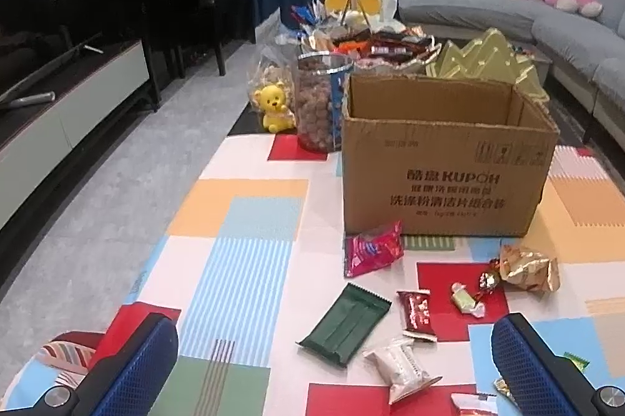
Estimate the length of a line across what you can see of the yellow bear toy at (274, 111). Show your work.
True size ≈ 8.5 cm
Endpoints: (266, 85), (281, 131)
Size in the image = √((281 - 266)² + (131 - 85)²) = 48 px
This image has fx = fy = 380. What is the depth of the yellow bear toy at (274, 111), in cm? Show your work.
Distance from the camera = focal length · true size / size in the image = 380 · 8.5 / 48 = 67.3 cm
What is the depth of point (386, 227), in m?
0.423
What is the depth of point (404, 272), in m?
0.413
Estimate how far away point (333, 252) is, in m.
0.443
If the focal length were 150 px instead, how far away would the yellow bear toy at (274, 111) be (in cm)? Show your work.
Distance from the camera = focal length · true size / size in the image = 150 · 8.5 / 48 = 26.6 cm
